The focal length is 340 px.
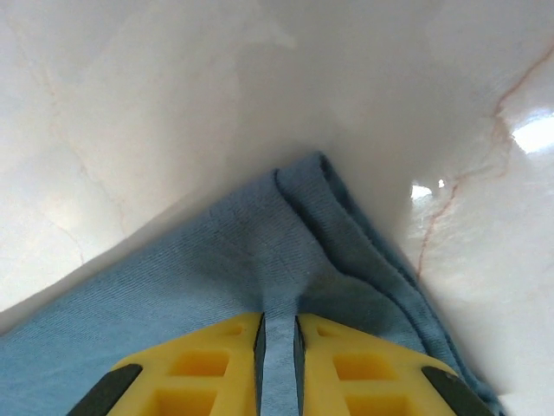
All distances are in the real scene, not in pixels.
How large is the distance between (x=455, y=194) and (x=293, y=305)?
4.8 cm

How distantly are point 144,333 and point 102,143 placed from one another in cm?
6.6

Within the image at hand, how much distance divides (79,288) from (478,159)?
11.3cm

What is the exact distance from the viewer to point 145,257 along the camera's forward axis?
9.1 centimetres

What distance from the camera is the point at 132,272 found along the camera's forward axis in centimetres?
9.4

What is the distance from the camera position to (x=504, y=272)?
0.079 m

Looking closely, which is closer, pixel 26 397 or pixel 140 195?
pixel 140 195

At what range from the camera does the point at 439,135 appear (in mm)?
63

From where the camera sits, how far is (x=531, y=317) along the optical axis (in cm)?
8.7

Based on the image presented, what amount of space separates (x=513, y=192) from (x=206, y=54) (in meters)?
0.065

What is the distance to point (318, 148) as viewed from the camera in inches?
2.71

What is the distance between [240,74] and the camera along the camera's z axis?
2.47 inches

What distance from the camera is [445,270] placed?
8.2 centimetres

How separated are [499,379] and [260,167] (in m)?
0.100

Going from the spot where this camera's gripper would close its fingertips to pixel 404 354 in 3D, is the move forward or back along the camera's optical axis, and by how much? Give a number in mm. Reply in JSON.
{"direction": "back", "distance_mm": 26}

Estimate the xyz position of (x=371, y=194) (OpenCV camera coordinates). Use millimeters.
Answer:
(21, -3, 73)

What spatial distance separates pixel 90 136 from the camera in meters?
0.077

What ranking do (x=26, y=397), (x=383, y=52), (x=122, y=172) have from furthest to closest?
(x=26, y=397) → (x=122, y=172) → (x=383, y=52)

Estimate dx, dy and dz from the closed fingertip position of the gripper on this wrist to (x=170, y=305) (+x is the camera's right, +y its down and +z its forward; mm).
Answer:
(-32, -5, 6)

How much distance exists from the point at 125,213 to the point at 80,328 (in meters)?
0.055

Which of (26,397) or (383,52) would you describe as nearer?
(383,52)

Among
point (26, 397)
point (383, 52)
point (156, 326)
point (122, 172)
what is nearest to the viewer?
point (383, 52)

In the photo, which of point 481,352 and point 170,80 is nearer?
point 170,80

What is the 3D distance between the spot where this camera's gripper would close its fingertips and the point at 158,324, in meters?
0.041

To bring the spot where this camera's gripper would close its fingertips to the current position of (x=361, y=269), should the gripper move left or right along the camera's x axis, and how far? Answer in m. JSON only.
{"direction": "right", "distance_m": 0.019}

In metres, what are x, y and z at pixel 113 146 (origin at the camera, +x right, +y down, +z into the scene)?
(-0.037, -0.014, 0.077)

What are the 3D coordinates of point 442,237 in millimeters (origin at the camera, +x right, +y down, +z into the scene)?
(38, 7, 77)
